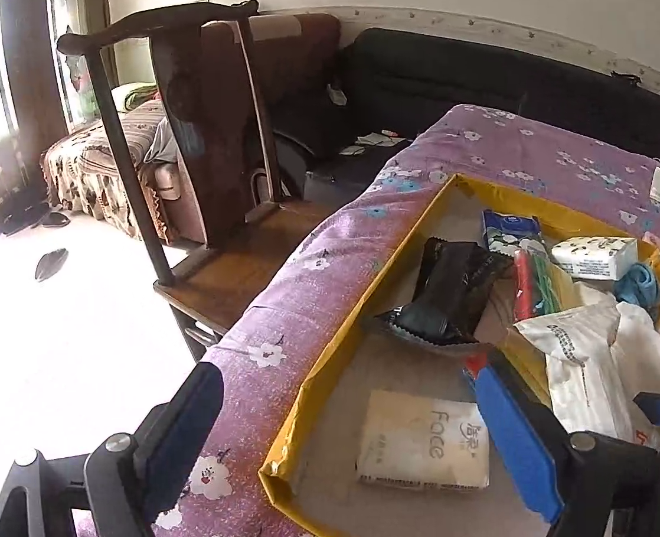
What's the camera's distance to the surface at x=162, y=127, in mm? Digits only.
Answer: 1271
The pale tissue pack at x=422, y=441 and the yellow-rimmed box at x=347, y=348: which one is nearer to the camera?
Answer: pale tissue pack
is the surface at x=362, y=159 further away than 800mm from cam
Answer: yes
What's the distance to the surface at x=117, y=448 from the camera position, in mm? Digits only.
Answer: 65
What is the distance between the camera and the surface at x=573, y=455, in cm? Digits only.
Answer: 5.9
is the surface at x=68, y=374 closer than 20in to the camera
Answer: no
